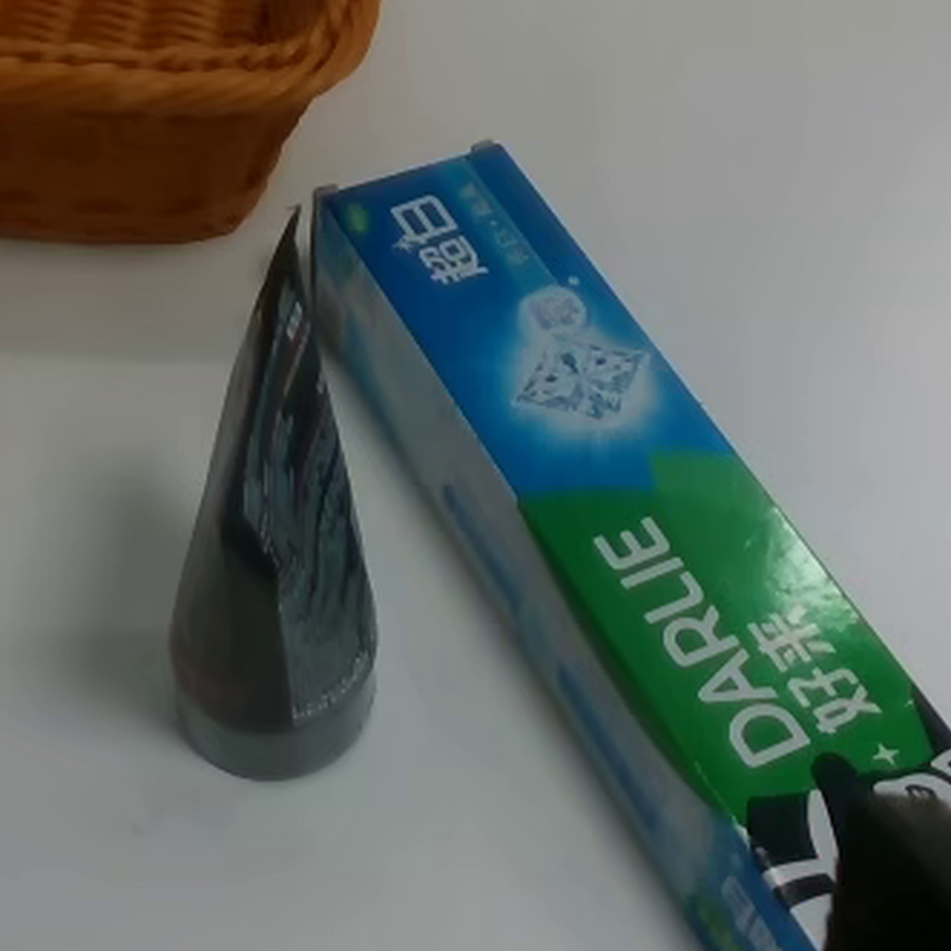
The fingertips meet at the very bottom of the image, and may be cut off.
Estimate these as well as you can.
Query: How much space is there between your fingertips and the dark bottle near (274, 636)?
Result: ~23.0 centimeters
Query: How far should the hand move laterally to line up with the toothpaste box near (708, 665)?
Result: Right: 8.4 centimeters
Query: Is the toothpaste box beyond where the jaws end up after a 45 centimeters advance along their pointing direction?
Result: Nope
